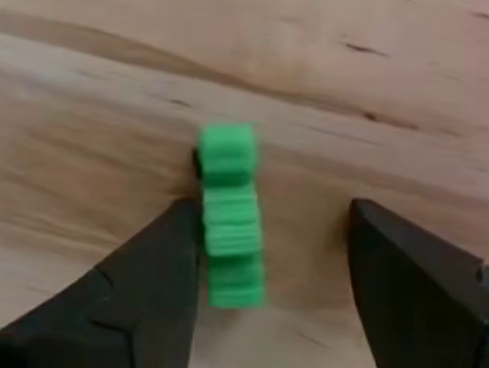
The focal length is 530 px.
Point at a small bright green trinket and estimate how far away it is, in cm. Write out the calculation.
Position in the image: (229, 213)
Endpoints: (226, 124), (234, 308)
Apparent span = √((234 − 226)² + (308 − 124)²) = 184 px
Actual span ≈ 3.6 cm
Depth = focal length × actual span / apparent span = 530 × 3.6 / 184 = 10.4 cm
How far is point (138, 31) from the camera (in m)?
0.10
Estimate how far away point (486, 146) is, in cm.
10.7
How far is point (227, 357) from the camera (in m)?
0.11
